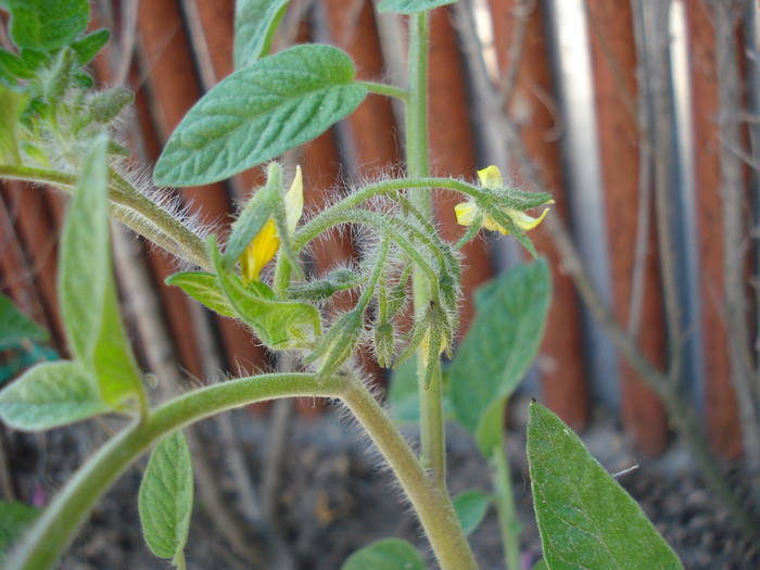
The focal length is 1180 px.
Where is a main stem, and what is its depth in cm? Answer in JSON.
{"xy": [421, 279], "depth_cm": 30.6}
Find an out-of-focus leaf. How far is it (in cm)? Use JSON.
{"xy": [586, 505], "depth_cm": 27.6}
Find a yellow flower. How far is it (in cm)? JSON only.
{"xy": [269, 232], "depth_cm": 27.7}
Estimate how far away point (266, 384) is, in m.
0.248
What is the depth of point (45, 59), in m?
0.268
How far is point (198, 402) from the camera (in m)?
0.234
